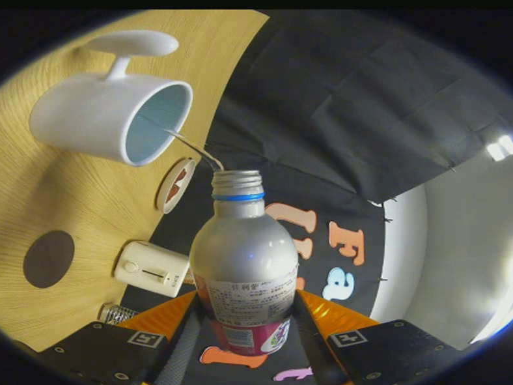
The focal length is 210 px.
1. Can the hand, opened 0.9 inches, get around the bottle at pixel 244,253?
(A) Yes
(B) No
(B)
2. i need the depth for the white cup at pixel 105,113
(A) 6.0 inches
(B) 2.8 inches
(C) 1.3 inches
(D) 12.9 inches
(B)
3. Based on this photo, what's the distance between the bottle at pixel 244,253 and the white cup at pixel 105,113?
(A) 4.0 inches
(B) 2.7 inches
(A)
